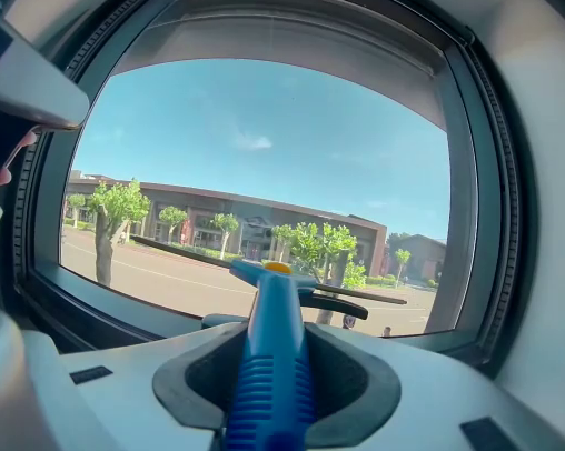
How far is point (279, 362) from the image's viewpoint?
0.213ft

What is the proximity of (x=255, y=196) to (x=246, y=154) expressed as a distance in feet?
0.896

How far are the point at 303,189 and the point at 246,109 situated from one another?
0.681m

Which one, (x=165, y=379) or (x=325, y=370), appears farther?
(x=325, y=370)

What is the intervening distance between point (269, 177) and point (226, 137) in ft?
1.301

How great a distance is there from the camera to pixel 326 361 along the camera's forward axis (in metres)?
0.066

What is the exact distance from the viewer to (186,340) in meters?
0.061

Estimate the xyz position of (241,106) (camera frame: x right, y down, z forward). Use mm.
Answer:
(-272, -834, 1025)

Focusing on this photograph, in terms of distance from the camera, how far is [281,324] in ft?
0.277

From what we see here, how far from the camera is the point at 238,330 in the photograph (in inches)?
3.16

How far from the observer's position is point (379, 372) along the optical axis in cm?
4.4

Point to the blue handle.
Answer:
[268,399]

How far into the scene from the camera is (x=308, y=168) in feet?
3.447

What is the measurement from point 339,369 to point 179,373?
6.7 centimetres

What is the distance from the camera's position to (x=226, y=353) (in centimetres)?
6.5

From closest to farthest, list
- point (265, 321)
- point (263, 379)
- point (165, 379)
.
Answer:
point (165, 379) < point (263, 379) < point (265, 321)

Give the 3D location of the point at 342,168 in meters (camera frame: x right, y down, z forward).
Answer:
(0.396, -0.386, 1.071)
